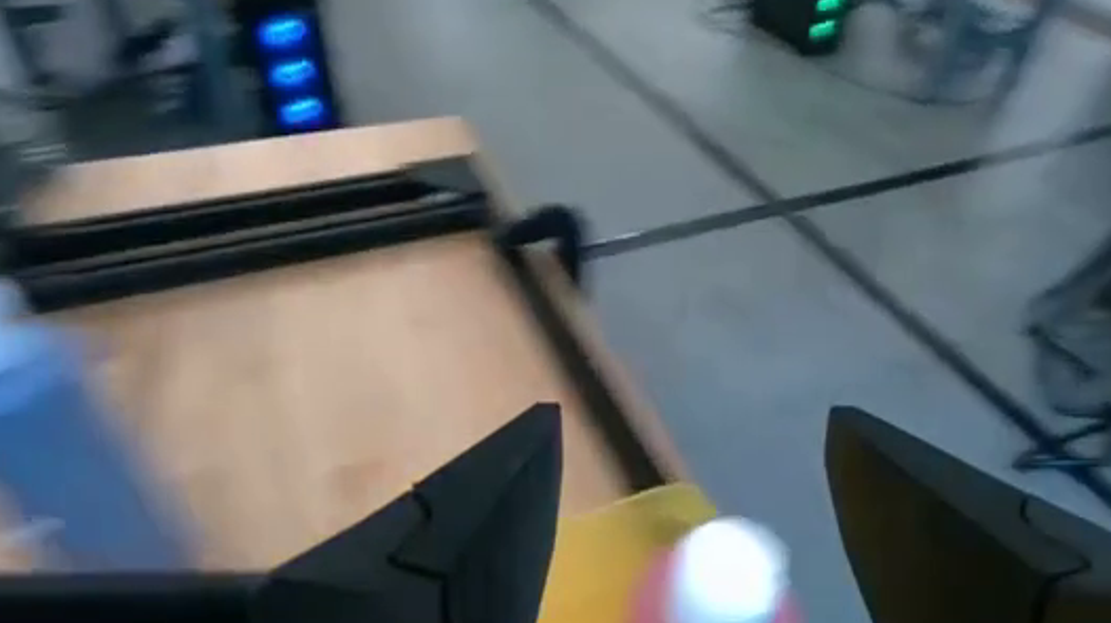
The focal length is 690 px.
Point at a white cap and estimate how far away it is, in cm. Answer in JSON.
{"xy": [727, 579], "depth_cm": 17.4}
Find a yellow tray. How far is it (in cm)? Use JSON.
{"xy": [609, 541], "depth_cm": 30.4}
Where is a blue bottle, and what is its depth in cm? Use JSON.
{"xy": [45, 446], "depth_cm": 23.7}
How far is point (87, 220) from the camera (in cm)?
47.7
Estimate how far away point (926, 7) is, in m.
3.133
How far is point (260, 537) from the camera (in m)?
0.339
